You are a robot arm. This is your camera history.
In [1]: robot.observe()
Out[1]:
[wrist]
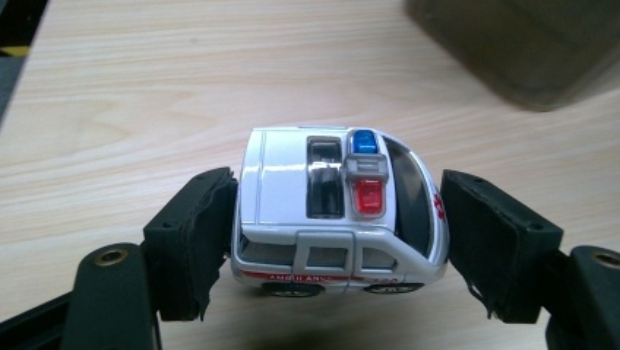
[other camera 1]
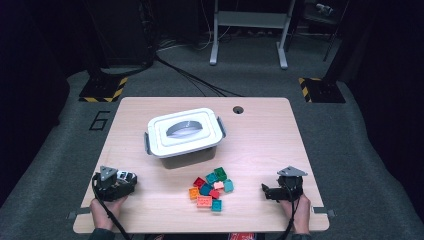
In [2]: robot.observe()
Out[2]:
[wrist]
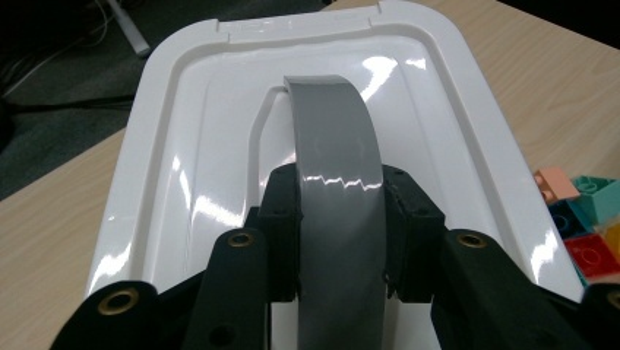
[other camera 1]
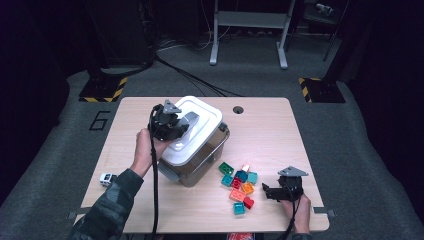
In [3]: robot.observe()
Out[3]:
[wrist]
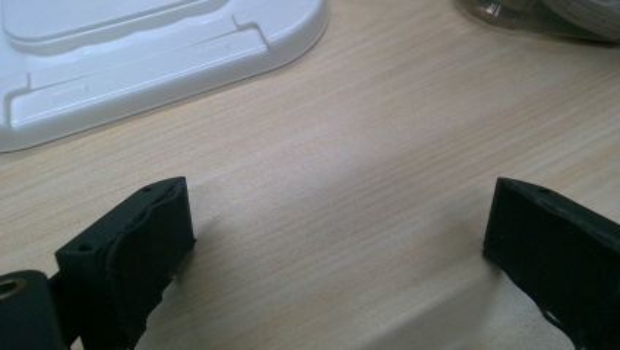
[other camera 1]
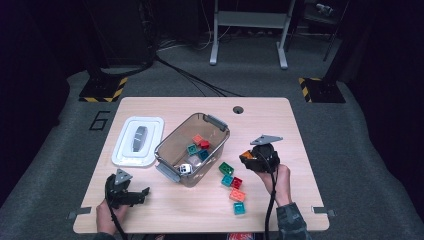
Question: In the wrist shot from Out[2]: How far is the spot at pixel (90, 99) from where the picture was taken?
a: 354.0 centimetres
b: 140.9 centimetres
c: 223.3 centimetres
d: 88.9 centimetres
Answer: b

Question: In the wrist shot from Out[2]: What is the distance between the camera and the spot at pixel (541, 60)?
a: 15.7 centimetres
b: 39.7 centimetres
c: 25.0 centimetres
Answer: b

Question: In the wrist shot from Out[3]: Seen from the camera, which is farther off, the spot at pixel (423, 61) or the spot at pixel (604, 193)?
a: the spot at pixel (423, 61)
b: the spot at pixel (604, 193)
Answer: a

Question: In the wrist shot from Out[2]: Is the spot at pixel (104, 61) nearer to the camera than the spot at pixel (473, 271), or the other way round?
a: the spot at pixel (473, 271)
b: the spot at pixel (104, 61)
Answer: a

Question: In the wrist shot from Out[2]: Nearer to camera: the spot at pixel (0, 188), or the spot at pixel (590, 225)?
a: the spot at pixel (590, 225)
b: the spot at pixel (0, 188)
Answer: a

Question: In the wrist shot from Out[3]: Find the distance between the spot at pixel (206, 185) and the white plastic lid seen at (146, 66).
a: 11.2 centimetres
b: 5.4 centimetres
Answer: b

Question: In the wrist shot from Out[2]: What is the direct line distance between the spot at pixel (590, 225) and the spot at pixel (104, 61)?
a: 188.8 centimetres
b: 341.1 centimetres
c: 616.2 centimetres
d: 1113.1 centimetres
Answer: a

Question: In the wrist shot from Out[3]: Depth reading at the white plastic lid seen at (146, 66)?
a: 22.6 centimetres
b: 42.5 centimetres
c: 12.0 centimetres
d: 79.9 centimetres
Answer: c

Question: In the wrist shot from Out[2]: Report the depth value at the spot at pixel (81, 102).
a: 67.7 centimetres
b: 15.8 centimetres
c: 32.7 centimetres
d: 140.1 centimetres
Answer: d

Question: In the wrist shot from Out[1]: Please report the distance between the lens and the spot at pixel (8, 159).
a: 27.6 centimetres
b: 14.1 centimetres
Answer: b

